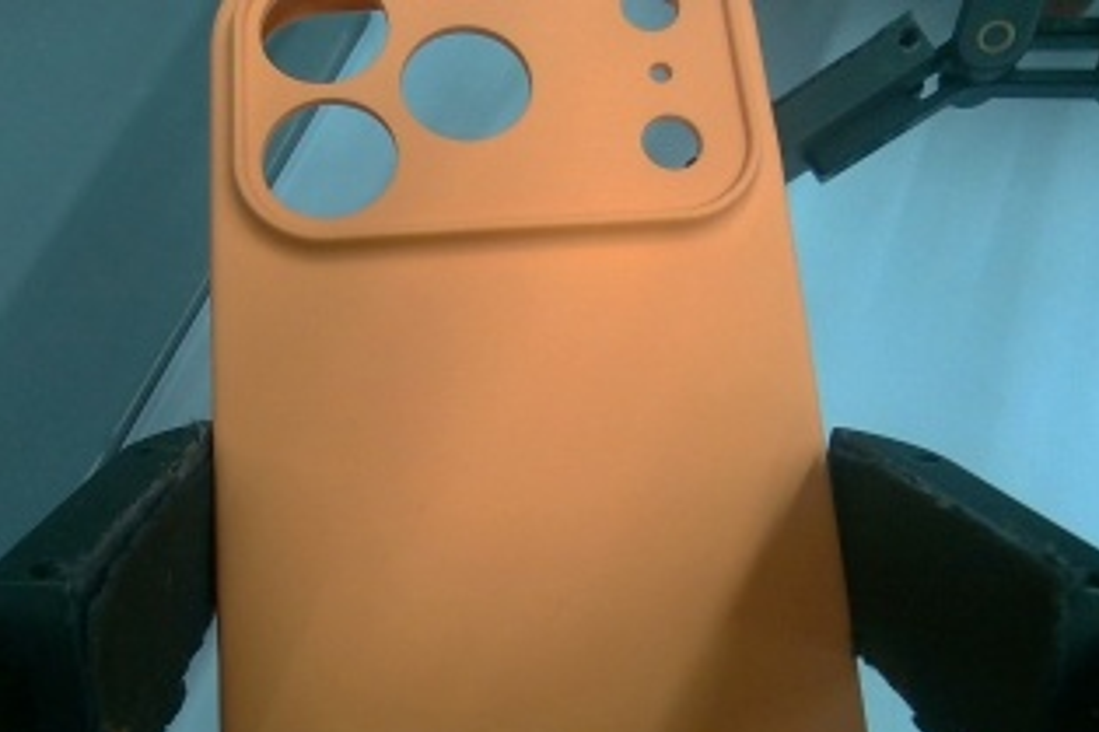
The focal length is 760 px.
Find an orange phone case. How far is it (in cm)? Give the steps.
Location: (533, 642)
Edge pixels: (219, 426), (817, 415)
Apparent span = sqrt((817 - 219)^2 + (426 - 415)^2) = 598 px
Actual span ≈ 6.8 cm
Distance from the camera = focal length * actual span / apparent span = 760 * 6.8 / 598 = 8.6 cm
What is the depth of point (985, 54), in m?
0.120
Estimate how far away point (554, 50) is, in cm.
9.4
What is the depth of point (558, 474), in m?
0.084
